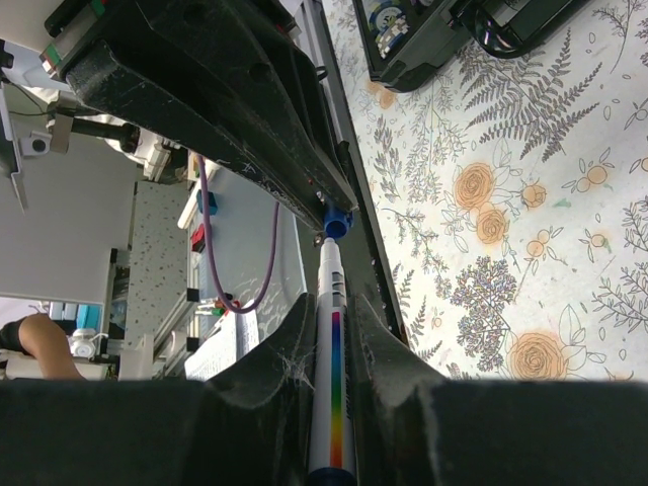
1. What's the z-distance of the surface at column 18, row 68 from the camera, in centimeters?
41.9 centimeters
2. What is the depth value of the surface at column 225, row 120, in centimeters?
17.5 centimeters
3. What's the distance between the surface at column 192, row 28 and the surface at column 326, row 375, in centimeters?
11.4 centimeters
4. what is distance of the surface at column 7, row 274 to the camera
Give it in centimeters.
201.8 centimeters
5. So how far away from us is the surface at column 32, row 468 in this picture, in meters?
0.031 meters
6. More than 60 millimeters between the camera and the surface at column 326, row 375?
yep
